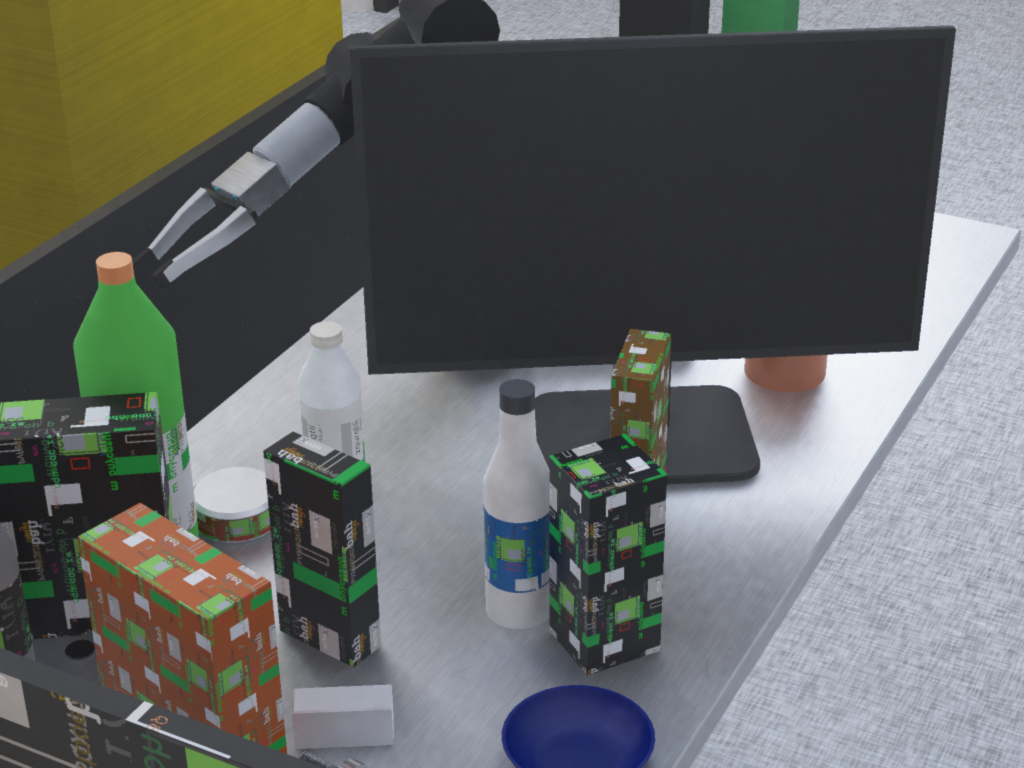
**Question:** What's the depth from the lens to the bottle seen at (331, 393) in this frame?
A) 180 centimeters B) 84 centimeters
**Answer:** A

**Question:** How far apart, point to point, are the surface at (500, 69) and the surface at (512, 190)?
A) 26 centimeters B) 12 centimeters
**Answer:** B

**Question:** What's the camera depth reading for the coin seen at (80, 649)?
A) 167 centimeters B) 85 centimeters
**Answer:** A

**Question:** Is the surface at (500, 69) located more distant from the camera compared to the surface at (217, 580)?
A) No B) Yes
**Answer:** B

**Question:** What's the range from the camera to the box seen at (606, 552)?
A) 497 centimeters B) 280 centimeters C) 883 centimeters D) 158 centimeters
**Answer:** D

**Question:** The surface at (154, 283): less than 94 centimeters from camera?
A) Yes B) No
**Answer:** B

